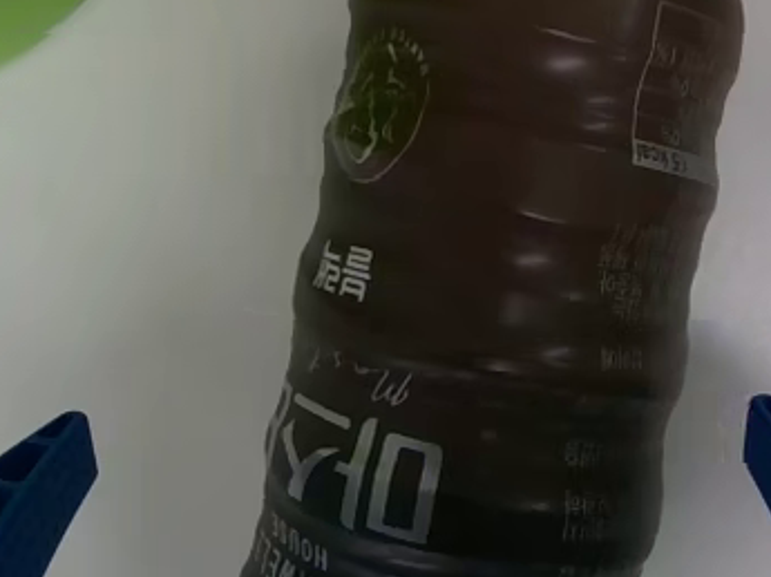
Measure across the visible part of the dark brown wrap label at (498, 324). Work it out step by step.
Real span ≈ 6.3 cm
Edge pixels: (297, 287), (681, 358)
Span in pixels = sqrt((681 - 297)^2 + (358 - 287)^2) = 391 px
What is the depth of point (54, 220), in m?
0.210
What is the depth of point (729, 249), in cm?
17.5
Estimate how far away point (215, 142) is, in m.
0.202
